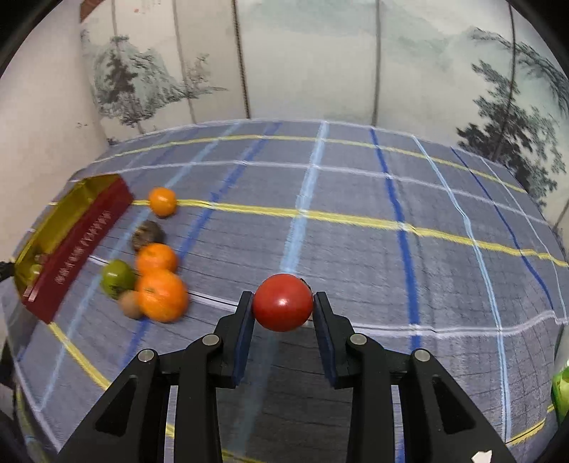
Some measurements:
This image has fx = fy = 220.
pixel (293, 118) ↔ the green tomato at (117, 278) distance (mm): 810
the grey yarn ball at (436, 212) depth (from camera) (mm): Grey yarn ball not visible.
dark brown fruit position in the image: (148, 232)
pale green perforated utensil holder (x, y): Not in this picture.
